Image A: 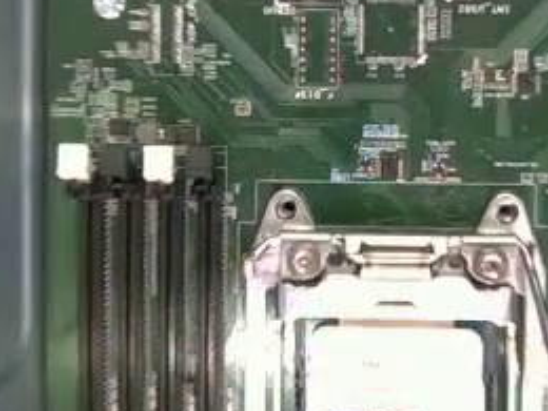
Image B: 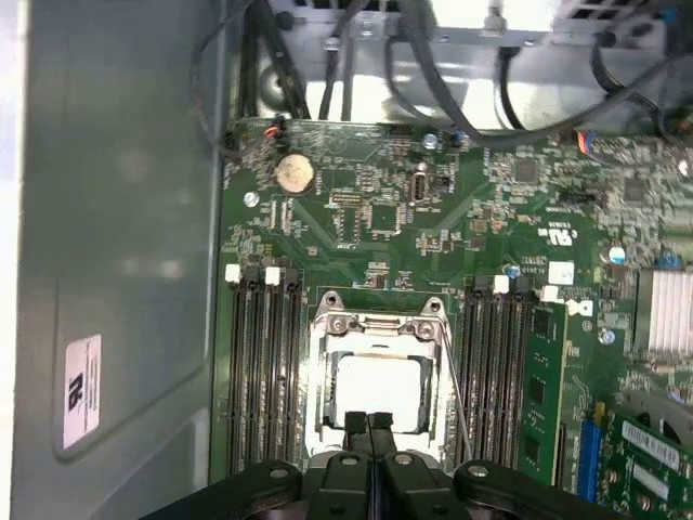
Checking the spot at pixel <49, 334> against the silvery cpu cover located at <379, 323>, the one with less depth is the spot at pixel <49, 334>.
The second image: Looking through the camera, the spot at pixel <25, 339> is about 9.2 cm away.
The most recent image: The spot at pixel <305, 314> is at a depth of 23.4 cm.
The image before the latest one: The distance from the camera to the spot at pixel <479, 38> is 20.6 cm.
